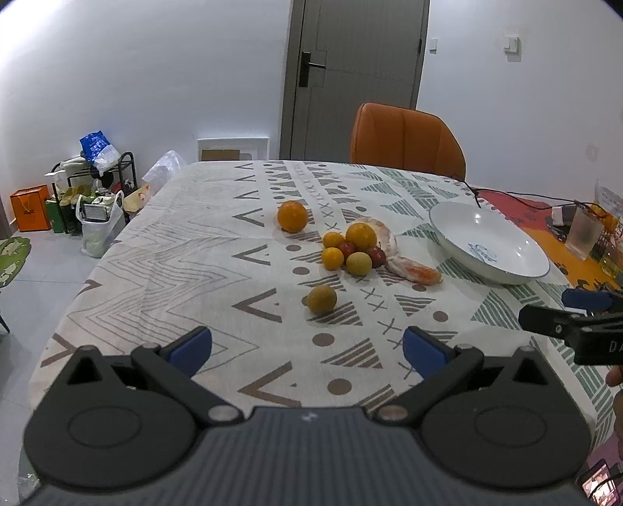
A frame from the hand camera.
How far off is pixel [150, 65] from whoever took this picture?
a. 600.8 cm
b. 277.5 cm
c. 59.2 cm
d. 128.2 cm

d

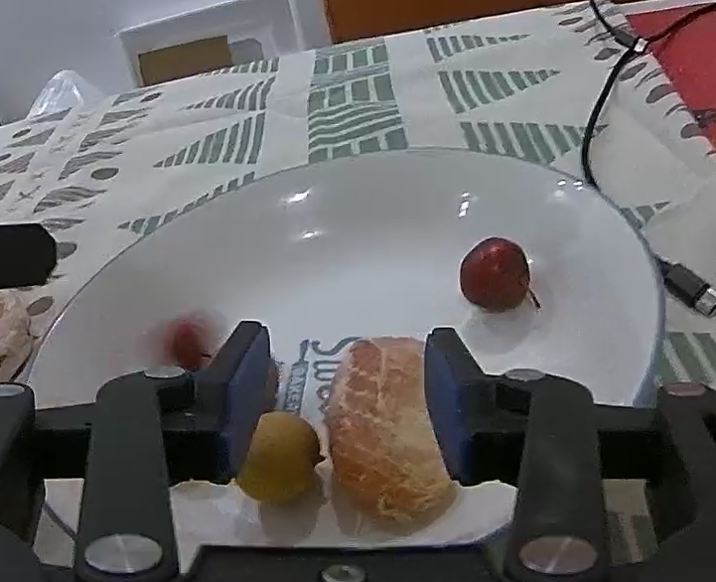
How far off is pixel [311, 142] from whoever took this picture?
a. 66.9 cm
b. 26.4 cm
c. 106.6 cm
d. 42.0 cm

d

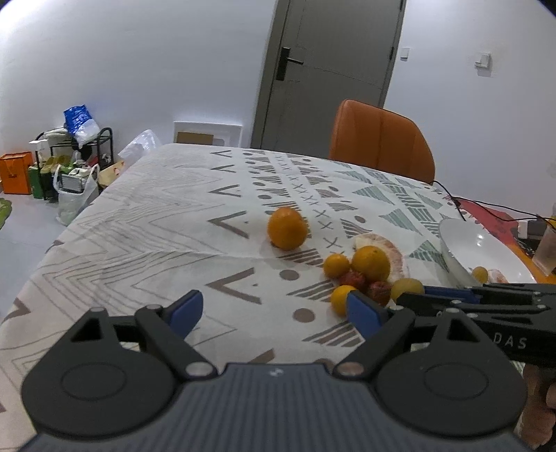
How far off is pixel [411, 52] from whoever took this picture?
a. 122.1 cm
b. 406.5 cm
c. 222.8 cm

a

